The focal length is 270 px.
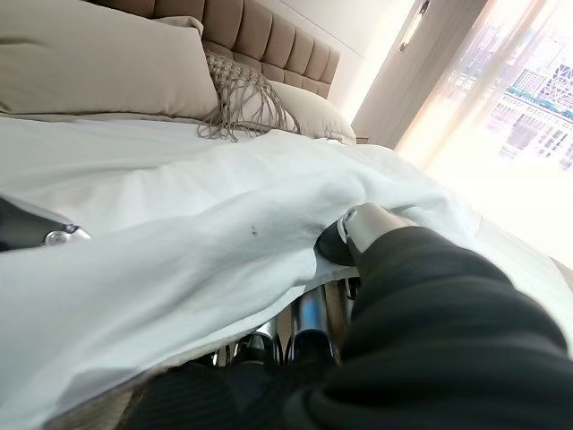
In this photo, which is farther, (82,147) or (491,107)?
(491,107)

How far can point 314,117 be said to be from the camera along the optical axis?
123.6 centimetres

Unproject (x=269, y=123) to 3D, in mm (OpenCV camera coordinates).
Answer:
(-41, -344, 1002)

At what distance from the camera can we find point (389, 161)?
3.653 ft

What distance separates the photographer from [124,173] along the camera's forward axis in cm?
49.4

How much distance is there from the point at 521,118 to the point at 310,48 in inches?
63.08

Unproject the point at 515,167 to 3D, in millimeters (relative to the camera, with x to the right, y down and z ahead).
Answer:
(1749, -375, 2093)

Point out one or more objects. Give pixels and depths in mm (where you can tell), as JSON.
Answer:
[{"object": "padded headboard", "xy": [268, 46], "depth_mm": 1253}, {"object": "duvet", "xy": [179, 234]}]

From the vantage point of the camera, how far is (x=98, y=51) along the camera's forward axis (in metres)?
0.634

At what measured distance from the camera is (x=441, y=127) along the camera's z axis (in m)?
2.297

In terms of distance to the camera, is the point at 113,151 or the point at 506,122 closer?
the point at 113,151

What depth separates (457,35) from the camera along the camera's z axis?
2.031 m

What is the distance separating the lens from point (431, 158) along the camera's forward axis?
8.046 ft

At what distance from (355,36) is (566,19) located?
1227 mm

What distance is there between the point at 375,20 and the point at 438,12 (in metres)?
0.475

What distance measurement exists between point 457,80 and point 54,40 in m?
2.453

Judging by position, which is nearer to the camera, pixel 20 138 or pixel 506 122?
pixel 20 138

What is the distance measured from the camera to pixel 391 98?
2307mm
